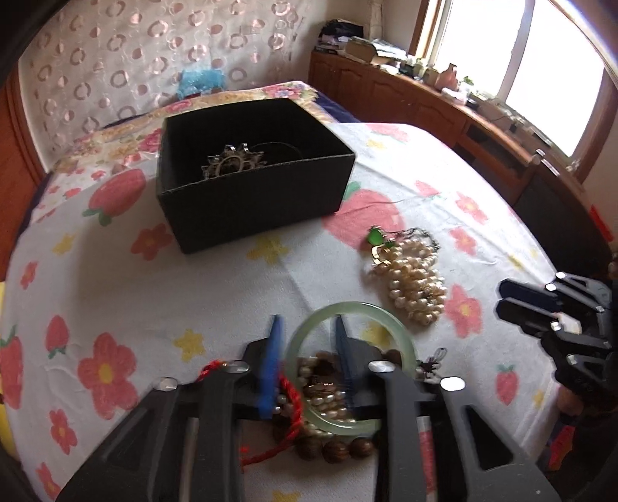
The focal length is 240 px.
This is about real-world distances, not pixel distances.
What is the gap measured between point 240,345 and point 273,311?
0.028m

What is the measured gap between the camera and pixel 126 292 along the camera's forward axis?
0.419 ft

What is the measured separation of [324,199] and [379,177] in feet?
0.331

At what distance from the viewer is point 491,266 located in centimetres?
18.8

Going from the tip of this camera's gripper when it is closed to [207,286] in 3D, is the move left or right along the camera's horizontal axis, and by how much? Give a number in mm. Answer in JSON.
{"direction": "left", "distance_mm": 64}

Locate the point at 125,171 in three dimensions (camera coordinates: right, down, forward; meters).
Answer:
(-0.209, -0.104, 0.196)

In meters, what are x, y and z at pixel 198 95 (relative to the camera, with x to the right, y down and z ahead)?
(-0.795, -1.202, 1.262)

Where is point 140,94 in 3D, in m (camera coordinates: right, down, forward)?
(-1.265, -1.260, 1.093)

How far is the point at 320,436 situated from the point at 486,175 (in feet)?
4.344

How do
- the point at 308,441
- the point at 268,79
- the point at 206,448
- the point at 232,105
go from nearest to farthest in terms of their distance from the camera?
the point at 206,448, the point at 308,441, the point at 232,105, the point at 268,79

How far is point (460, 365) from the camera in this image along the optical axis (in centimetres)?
13.1

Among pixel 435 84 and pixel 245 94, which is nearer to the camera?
pixel 245 94

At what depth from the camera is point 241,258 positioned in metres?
0.156

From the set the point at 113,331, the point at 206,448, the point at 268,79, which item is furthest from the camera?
the point at 268,79

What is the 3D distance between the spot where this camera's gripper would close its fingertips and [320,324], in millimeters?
10

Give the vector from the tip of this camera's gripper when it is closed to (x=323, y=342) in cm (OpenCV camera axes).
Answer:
(0.9, 1.1, 0.2)

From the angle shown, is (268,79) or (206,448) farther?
(268,79)

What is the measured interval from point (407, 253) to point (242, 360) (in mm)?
143

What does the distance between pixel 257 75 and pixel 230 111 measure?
1.930m

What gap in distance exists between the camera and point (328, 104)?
1.020 metres

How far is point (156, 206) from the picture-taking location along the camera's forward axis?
0.566 feet

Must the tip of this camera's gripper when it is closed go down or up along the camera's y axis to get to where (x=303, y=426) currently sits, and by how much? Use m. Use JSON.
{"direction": "down", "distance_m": 0.044}

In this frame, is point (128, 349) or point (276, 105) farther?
point (276, 105)

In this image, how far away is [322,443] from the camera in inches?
3.69

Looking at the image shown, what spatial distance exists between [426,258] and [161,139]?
22.4 cm

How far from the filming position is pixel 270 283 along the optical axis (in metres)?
0.149

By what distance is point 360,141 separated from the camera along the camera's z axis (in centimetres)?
27.6
